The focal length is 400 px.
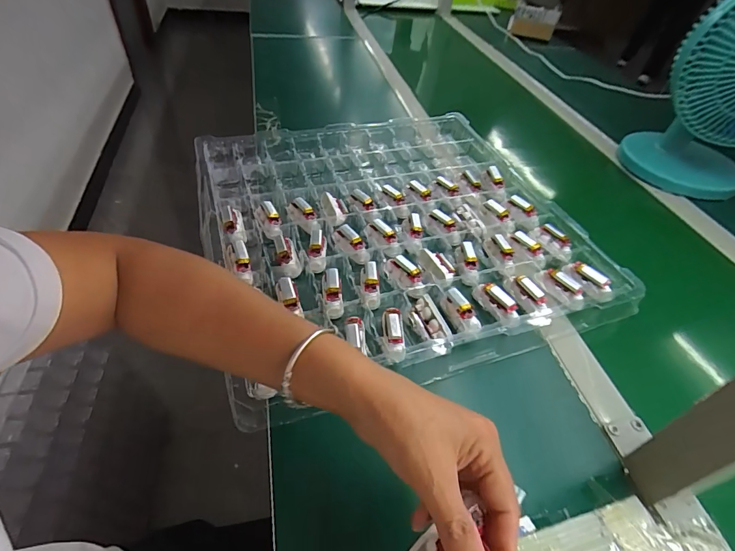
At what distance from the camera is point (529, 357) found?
16.61 inches

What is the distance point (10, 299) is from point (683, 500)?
50.2 centimetres

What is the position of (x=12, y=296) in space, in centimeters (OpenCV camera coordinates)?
(-19.8, 1.1, 22.2)

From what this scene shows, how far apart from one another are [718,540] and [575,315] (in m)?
0.22

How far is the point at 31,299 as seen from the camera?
23.0cm

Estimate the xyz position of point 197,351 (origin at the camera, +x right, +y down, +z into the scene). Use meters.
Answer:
(-0.122, 0.054, 0.285)

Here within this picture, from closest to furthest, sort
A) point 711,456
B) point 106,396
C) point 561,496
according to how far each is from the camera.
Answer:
point 711,456, point 561,496, point 106,396

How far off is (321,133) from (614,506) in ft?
2.00

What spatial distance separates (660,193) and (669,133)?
12.8 cm

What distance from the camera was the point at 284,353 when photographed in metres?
0.27

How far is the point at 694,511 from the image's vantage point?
324mm

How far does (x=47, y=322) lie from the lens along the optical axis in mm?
240

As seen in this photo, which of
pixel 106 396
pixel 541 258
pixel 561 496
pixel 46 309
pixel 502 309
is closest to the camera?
pixel 46 309

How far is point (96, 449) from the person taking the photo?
79.9 centimetres

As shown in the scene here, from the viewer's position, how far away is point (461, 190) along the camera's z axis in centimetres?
59.8

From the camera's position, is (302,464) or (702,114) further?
(702,114)

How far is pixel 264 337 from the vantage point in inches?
10.77

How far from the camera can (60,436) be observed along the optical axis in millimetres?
697

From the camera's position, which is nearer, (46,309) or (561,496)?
(46,309)

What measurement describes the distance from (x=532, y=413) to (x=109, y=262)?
15.05 inches

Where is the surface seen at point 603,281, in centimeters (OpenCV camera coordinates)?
(27.6, 0.6, 46.7)

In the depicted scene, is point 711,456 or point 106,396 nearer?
point 711,456

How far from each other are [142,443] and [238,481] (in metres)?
0.25
